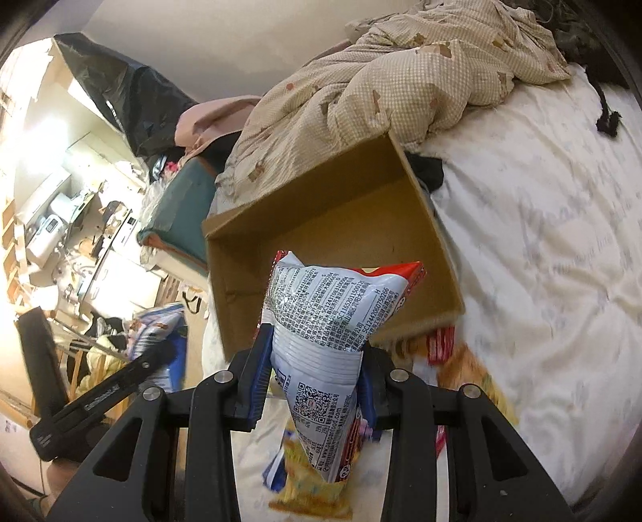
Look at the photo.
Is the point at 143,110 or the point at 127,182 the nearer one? The point at 143,110 is nearer the lens.
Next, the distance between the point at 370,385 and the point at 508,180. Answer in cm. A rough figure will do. My estimate is 33 centimetres.
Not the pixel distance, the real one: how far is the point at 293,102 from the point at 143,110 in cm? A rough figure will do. The distance is about 81 centimetres.
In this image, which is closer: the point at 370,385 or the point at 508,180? The point at 370,385 sits closer.
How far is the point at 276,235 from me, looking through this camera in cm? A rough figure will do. 39 centimetres.
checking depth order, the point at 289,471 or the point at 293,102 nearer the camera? Closer: the point at 289,471
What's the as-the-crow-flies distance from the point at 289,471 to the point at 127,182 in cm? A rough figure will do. I get 353 centimetres.
